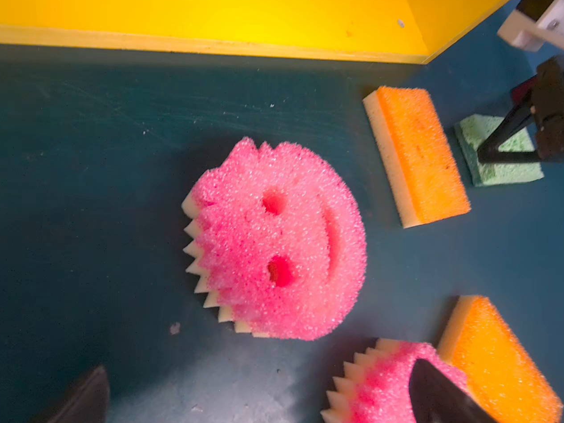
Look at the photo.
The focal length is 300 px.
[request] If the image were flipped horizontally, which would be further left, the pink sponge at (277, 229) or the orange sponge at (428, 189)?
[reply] the orange sponge
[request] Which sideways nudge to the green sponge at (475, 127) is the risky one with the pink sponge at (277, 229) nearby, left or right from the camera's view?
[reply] left
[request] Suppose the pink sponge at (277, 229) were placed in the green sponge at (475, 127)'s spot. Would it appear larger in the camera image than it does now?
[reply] no
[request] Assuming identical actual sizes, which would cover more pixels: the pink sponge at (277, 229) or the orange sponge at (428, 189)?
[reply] the pink sponge
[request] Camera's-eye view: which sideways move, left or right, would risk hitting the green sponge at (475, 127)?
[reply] right
